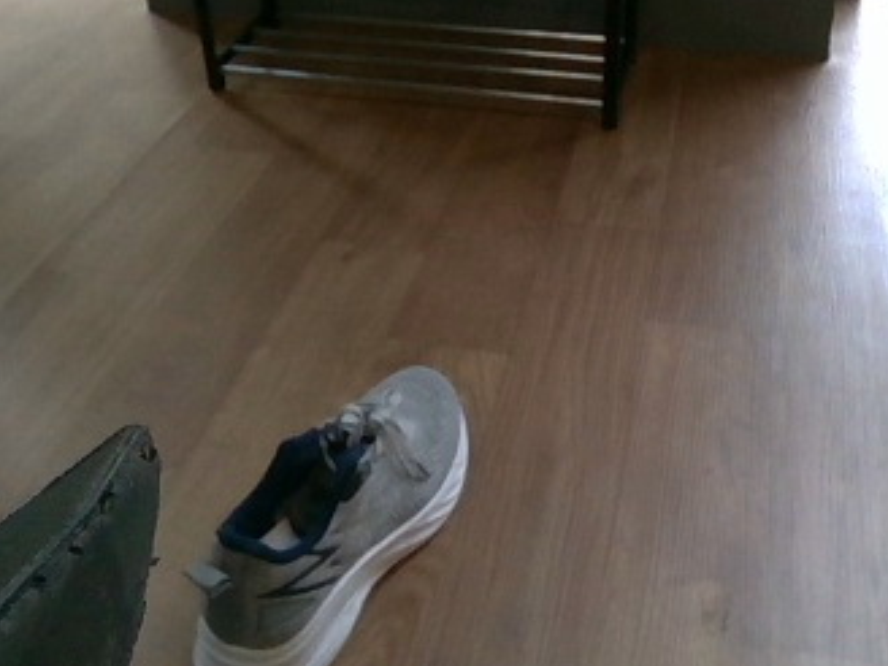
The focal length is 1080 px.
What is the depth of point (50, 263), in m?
1.010
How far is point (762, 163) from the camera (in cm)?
117.1
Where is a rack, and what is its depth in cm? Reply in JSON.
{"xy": [513, 60], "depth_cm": 140.0}
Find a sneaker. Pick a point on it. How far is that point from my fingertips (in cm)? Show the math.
Where the fingertips would meet: pixel (601, 463), depth ≈ 10.0 cm
Sneaker: pixel (358, 491), depth ≈ 66.7 cm
Forward = object depth − fingertip depth = 66.7 − 10.0 = 56.7 cm
Right of the fingertips ≈ -10.6 cm
Down from the fingertips ≈ 14.5 cm
Straight-line distance = √(forward² + right² + down²) = √(56.7² + (-10.6)² + 14.5²) = 59.5 cm
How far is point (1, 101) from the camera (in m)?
1.304
